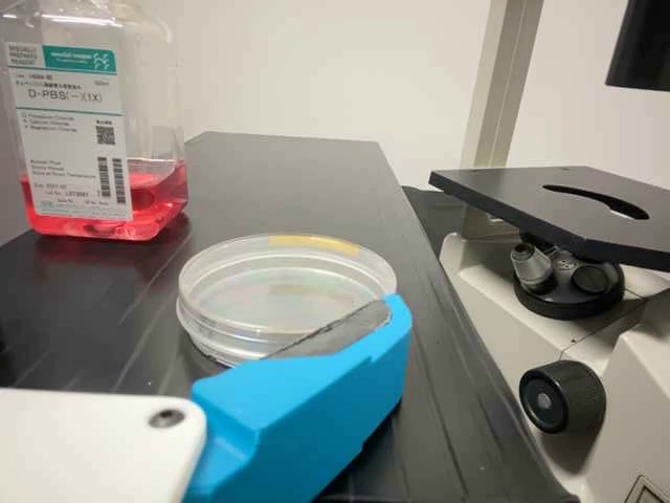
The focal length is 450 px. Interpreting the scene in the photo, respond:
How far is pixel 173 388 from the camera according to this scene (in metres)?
0.14

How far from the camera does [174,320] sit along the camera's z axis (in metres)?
0.18

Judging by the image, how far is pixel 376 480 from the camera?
0.12 m

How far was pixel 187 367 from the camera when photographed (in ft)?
0.50

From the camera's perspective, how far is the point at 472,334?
18.1cm

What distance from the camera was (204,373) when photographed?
0.496ft

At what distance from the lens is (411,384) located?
15.1 cm

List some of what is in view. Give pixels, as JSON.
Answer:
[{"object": "petri dish", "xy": [281, 290]}]

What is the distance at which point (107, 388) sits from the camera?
142 millimetres

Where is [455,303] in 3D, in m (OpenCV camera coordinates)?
(0.054, 0.024, 0.203)
